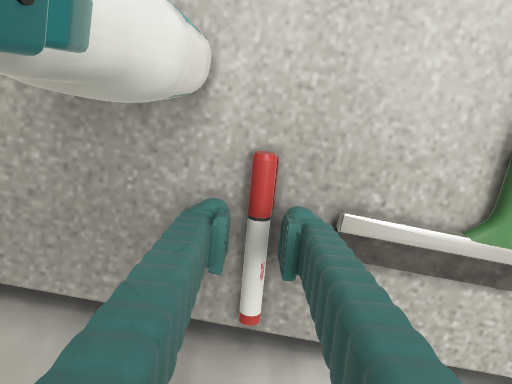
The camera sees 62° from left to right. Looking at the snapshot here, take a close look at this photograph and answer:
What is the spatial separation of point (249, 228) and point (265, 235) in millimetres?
13

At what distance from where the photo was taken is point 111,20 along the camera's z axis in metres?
0.15

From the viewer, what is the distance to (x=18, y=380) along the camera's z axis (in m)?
0.27

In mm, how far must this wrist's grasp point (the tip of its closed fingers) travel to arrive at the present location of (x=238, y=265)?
46

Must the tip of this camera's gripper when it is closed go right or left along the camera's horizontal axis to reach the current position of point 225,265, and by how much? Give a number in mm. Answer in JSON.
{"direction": "left", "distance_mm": 23}

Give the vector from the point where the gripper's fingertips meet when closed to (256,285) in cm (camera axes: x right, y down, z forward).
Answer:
(0.1, 3.9, 2.1)

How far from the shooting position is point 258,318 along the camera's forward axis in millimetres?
333

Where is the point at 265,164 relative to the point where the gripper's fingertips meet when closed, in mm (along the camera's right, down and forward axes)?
(8, -52, -3)

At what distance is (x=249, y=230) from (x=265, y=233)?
1.2cm

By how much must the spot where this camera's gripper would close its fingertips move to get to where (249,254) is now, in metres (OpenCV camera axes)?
(-0.004, 0.015, 0.016)

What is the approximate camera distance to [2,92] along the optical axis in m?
0.30

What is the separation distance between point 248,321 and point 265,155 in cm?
13.1

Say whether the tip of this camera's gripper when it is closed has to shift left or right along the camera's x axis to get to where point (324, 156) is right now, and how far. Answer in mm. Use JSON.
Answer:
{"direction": "right", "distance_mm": 52}

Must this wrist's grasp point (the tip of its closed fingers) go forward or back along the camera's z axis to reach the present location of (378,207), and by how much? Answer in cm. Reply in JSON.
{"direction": "forward", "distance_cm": 2.3}

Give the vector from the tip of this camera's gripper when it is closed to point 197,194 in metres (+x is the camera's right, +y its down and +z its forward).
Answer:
(-0.043, -0.030, 0.021)

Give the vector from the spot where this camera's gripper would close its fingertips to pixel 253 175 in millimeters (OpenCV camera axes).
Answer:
(-1, -44, 2)

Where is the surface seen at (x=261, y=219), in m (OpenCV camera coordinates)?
(0.004, 0.020, 0.309)

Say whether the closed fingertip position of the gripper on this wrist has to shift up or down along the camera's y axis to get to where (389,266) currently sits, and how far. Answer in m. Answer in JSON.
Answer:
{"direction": "down", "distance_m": 0.025}

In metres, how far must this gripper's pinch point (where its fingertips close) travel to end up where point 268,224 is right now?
0.02

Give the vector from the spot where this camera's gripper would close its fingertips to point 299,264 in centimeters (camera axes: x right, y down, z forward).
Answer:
(2.8, 1.3, -3.5)
